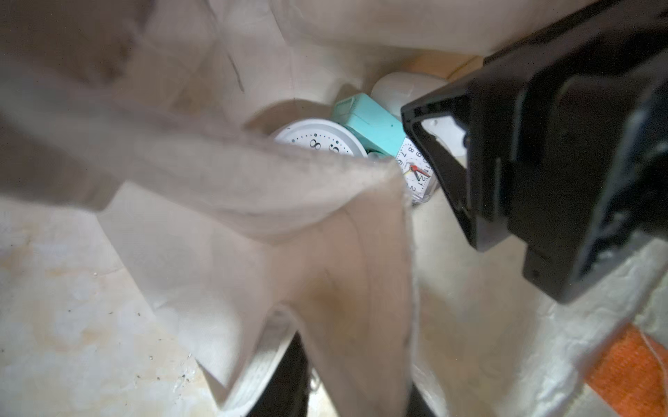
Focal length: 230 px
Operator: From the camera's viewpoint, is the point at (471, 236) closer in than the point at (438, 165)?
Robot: yes
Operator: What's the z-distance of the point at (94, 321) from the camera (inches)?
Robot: 7.9 inches
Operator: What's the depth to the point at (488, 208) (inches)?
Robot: 2.9 inches
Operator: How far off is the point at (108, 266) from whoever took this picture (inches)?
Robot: 8.1 inches
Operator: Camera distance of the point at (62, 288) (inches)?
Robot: 7.7 inches
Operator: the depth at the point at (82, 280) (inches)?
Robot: 7.9 inches
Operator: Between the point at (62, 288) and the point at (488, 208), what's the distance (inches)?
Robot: 12.3 inches
